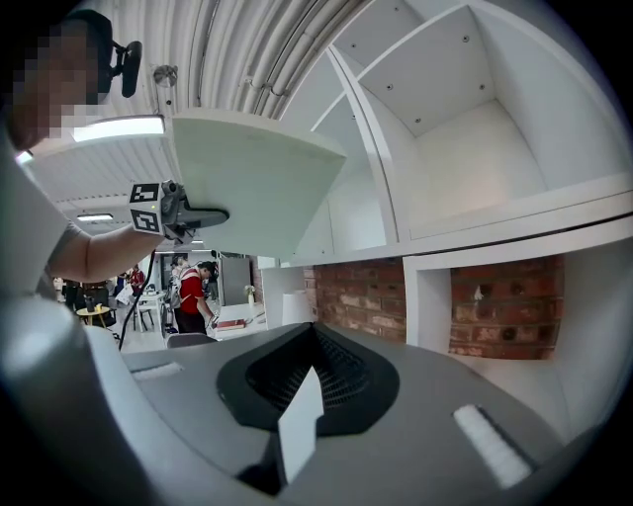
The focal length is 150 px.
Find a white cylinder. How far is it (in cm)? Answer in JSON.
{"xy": [298, 311], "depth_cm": 65.2}
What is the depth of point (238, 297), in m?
2.456
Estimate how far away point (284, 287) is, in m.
0.781
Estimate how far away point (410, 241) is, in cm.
15.2
